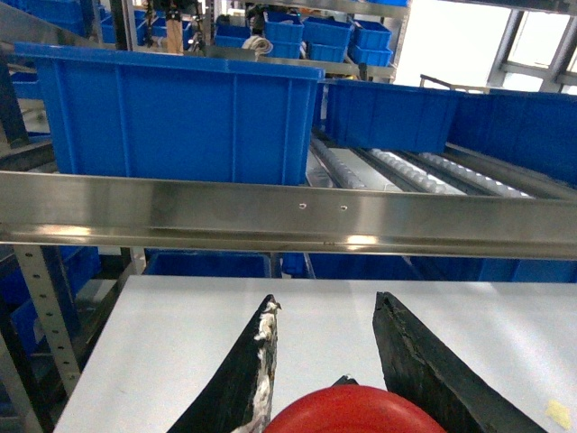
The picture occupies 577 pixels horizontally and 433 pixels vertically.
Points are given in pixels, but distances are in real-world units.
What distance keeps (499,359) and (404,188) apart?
35.4cm

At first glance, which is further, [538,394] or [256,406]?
[538,394]

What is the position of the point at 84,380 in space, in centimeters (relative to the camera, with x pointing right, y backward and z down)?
(-24.0, -41.0, 17.4)

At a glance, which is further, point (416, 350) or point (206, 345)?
point (206, 345)

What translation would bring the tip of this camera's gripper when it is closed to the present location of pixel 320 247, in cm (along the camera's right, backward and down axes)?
(2.3, -41.8, 0.8)

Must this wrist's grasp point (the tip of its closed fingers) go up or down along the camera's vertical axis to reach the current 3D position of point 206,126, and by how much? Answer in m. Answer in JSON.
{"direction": "up", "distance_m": 0.142}

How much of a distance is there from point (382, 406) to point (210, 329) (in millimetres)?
457

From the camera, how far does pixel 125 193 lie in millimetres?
448

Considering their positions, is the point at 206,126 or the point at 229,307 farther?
the point at 229,307

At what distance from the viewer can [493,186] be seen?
2.398 feet

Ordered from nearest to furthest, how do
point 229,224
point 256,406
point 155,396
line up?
point 256,406 → point 155,396 → point 229,224

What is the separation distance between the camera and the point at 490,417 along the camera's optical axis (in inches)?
2.40

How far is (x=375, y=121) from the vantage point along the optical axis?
940 mm

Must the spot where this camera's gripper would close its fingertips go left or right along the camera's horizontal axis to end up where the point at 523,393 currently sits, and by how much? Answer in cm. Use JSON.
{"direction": "right", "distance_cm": 26.8}

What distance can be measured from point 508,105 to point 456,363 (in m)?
0.98

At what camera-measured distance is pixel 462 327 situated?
54.4 cm

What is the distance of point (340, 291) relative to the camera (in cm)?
58.3

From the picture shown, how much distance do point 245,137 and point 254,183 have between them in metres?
0.06

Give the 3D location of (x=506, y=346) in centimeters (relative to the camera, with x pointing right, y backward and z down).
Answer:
(29.4, -51.8, 17.2)

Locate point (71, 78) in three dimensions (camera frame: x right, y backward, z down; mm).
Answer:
(-252, -405, -164)

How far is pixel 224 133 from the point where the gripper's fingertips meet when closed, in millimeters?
385

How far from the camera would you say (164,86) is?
41.6 centimetres

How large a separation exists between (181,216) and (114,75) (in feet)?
0.58

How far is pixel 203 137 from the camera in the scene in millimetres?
448

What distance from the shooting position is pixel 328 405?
2.64 inches

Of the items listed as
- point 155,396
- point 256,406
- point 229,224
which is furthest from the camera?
point 229,224

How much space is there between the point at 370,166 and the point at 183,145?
0.54 metres
